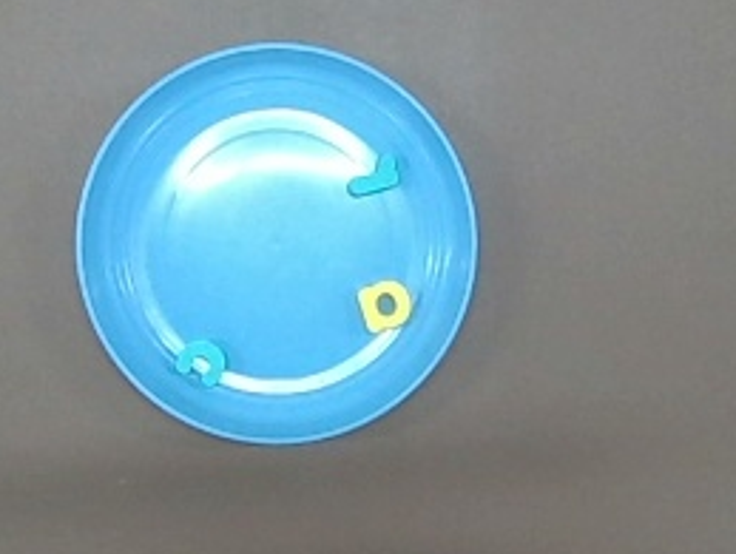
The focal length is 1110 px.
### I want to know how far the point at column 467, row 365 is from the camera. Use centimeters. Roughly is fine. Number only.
58

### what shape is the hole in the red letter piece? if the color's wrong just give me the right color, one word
Yellow

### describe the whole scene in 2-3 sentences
A round blue plate or shallow dish sits on a plain gray-brown surface, seen from above. Three small letter-like pieces lie in it: two teal ones, at the upper right and lower left, and a yellow one with a hole at the right. Light reflects off the plate in a bright ring, and the surface around it is empty.

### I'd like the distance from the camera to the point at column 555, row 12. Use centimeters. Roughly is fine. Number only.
57

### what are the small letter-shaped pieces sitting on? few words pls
On a round plate

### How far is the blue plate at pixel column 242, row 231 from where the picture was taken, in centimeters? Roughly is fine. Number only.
56

